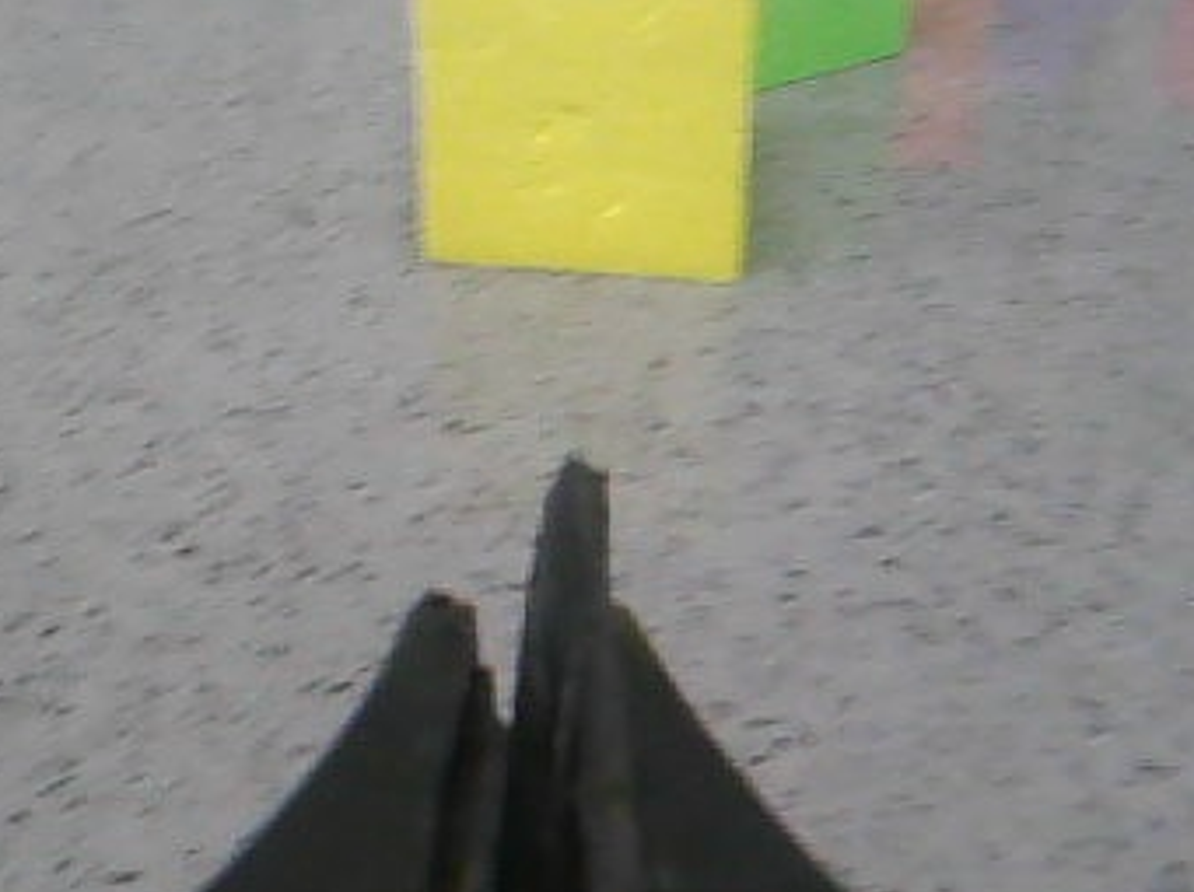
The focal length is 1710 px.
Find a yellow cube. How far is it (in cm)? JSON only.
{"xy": [586, 1], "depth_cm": 29.6}
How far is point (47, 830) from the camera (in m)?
0.20
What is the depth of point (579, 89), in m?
0.30
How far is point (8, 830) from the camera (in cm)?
20.0
